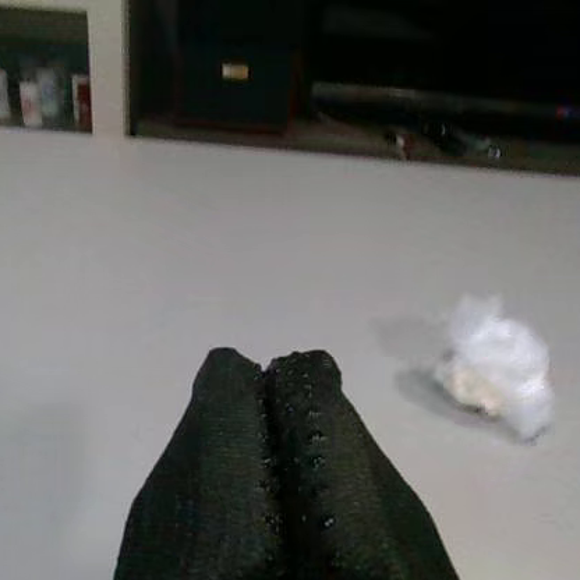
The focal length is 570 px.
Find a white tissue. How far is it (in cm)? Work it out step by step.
Location: (494, 365)
Edge pixels: (478, 409), (526, 325)
Apparent size = √((526 - 478)² + (409 - 325)²) = 97 px
Actual size ≈ 4.3 cm
Distance from the camera = focal length × actual size / apparent size = 570 × 4.3 / 97 = 25.3 cm
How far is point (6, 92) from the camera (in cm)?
102.7
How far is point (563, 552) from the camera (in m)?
0.20
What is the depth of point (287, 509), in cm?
6.8
